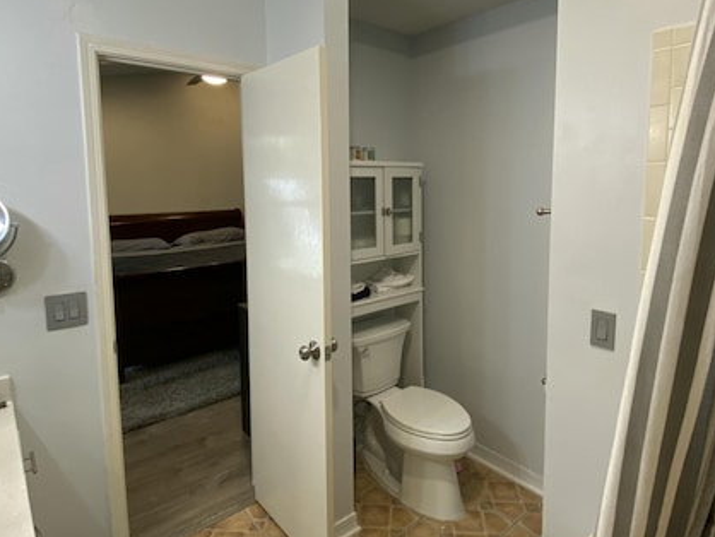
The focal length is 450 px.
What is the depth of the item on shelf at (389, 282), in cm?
242.8
